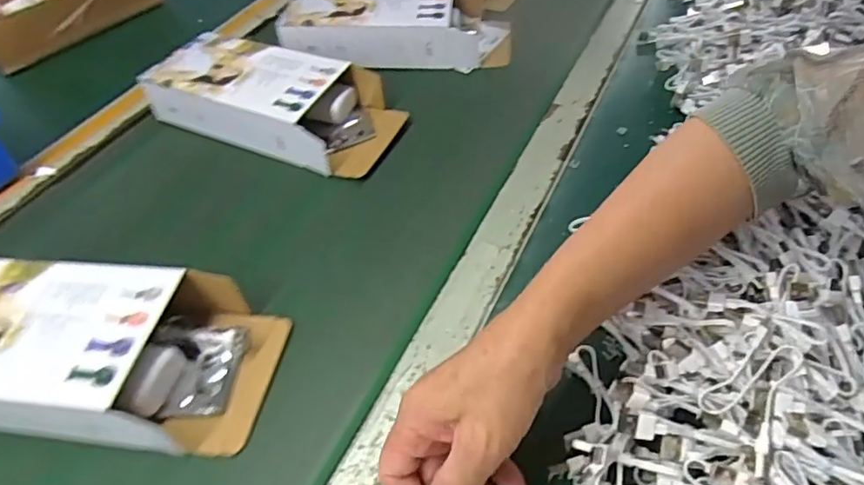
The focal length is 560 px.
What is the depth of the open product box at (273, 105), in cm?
57.2
